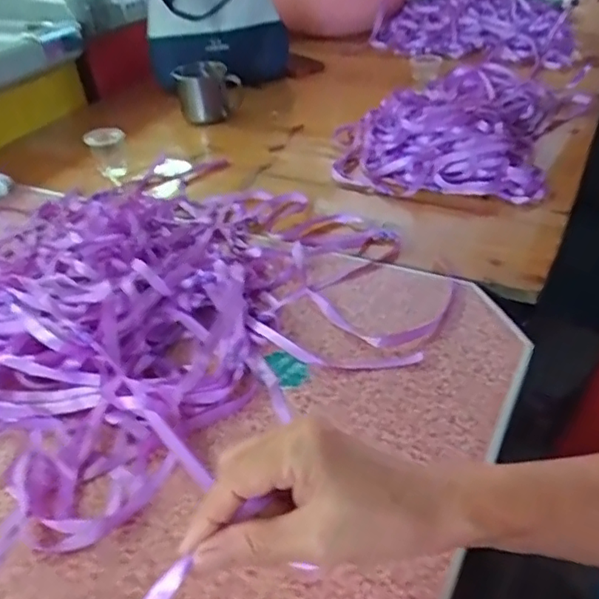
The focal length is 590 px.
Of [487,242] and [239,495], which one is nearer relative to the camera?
[239,495]

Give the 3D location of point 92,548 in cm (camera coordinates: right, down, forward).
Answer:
(-13.5, 16.2, 38.6)

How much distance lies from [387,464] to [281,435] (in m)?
0.057

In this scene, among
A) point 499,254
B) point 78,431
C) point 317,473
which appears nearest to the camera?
point 317,473

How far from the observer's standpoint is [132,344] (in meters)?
0.524

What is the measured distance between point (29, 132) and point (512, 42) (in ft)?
3.018

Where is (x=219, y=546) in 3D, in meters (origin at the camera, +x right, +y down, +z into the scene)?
(-0.040, 0.124, 0.297)

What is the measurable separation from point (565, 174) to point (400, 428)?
51.9 cm

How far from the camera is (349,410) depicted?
46.1 centimetres

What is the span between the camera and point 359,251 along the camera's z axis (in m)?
0.637

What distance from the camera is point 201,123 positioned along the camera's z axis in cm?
96.2

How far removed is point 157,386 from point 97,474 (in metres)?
0.076

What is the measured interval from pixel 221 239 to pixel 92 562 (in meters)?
0.373

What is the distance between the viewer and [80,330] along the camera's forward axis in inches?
19.27

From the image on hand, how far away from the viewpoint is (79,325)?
50.6 cm

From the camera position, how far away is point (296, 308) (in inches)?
22.11

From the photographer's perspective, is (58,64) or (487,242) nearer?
(487,242)

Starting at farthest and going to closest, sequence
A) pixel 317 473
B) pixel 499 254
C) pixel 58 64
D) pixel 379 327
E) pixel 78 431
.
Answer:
pixel 58 64 → pixel 499 254 → pixel 379 327 → pixel 78 431 → pixel 317 473

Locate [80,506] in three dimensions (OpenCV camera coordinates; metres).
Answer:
(-0.151, 0.143, 0.411)

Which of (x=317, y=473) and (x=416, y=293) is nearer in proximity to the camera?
(x=317, y=473)

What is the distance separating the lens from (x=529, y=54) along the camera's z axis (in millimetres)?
1147

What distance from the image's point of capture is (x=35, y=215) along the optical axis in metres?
0.739

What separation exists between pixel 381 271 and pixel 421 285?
4.5cm
